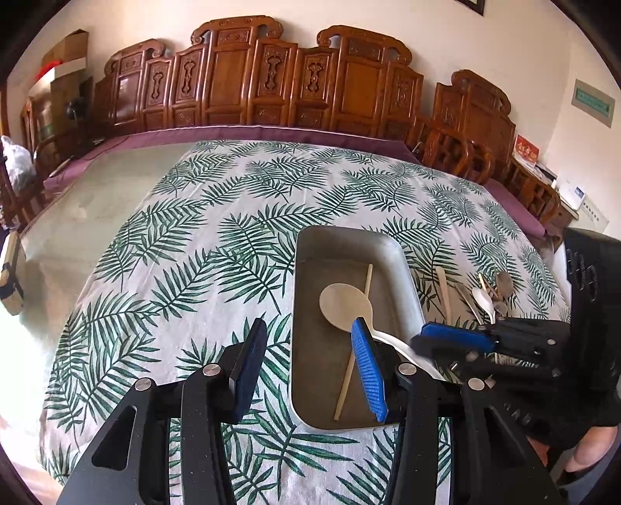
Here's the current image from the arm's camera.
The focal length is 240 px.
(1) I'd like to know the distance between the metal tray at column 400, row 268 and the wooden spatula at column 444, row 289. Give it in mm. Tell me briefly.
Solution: Looks like 96mm.
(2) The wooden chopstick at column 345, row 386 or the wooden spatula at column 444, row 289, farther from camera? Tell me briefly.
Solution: The wooden spatula is deeper.
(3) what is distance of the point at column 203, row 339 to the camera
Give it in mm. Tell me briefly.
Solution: I'd estimate 211mm.
